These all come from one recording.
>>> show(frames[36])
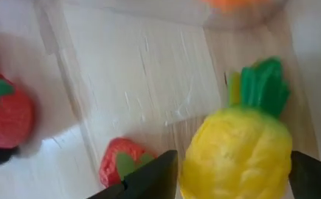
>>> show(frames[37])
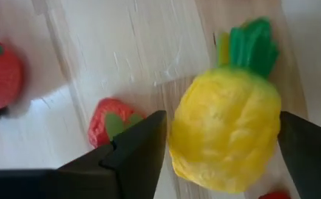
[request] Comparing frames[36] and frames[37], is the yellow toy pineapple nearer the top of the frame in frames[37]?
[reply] yes
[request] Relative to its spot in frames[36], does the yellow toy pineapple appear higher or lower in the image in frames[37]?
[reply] higher
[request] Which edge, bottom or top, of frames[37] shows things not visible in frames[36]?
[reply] bottom
